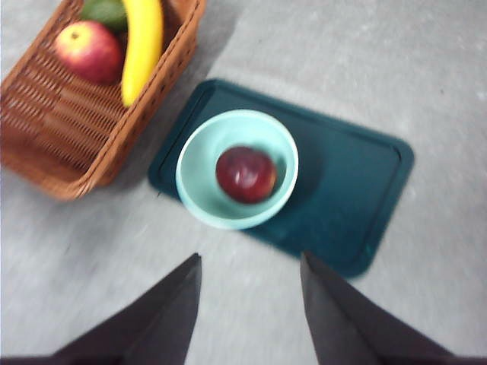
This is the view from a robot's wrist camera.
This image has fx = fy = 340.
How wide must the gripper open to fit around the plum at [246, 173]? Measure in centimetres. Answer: 6.0 cm
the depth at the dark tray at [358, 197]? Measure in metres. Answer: 0.356 m
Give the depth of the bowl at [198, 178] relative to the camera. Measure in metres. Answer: 0.363 m
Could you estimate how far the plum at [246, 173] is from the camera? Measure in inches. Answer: 12.8 in
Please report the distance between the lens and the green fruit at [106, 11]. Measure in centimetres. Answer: 42.2 cm
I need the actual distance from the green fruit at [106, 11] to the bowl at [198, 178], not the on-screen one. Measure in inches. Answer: 9.6 in
